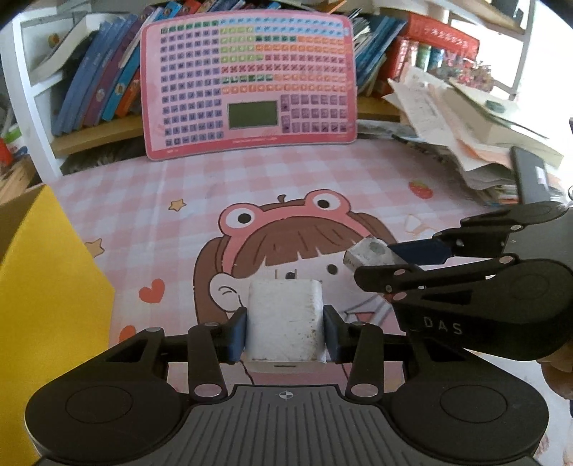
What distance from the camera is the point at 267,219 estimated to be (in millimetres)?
269

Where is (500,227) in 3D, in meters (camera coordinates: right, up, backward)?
(0.137, 0.014, -0.133)

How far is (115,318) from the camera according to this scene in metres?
0.185

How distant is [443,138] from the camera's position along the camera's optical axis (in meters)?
0.281

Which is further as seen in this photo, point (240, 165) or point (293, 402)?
point (240, 165)

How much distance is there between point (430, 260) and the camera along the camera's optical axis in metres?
0.180

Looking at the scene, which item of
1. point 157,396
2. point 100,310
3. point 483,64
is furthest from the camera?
point 483,64

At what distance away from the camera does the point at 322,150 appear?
1.212ft

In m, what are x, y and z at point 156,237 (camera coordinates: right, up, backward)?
(-0.131, 0.011, -0.246)

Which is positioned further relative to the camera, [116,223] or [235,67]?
[235,67]

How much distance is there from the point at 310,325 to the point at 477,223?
0.137m

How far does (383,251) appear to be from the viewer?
19.5 centimetres

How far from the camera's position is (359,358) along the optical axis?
0.075 m

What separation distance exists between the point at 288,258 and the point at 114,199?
234 millimetres

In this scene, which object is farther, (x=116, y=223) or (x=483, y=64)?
(x=483, y=64)

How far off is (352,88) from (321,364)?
0.386 meters

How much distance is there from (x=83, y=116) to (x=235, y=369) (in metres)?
0.489

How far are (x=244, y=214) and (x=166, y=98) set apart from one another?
21.3 centimetres

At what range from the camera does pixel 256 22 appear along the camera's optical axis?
0.913ft

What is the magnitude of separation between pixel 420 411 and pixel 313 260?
19.1 centimetres

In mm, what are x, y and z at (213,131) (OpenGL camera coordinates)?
(-102, 161, -338)

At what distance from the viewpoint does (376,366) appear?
71mm

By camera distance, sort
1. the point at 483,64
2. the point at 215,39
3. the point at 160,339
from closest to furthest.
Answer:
the point at 160,339
the point at 215,39
the point at 483,64
